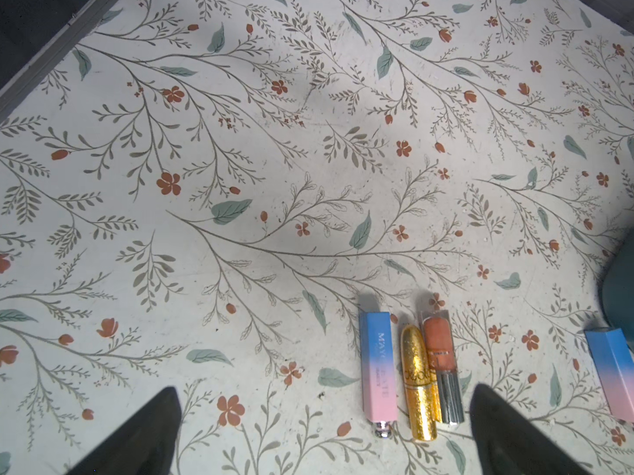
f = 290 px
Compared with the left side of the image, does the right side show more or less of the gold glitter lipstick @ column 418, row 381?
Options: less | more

more

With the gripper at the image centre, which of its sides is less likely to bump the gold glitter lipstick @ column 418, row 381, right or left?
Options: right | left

left

